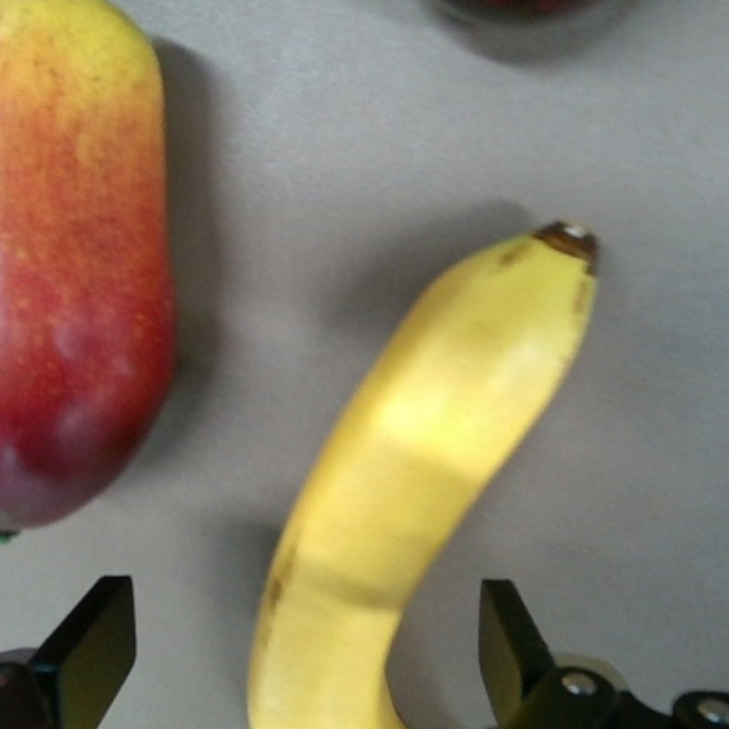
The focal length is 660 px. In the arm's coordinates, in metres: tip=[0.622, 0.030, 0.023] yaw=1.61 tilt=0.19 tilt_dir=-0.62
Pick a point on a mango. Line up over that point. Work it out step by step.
Mango: pixel (10, 256)
Going straight down, the gripper lands at: (305, 620)
Error right in the image ≈ -0.047 m
Error up in the image ≈ 0.093 m
Image right, in the arm's axes = (cos(yaw), sin(yaw)) = (cos(1.61), sin(1.61)) = (-0.039, 0.999)
Image up, in the arm's axes = (-sin(yaw), cos(yaw)) = (-0.999, -0.039)
Move = error right × image right + error up × image up = -0.047 × (-0.039, 0.999) + 0.093 × (-0.999, -0.039) = (-0.091, -0.051) m
New position = tip + move = (0.622, 0.030) + (-0.091, -0.051) = (0.531, -0.021) m
Length of the move = √((-0.091)² + (-0.051)²) = 0.104 m
Lined up already (within 0.02 m)? 0.104 ≥ 0.02, so no
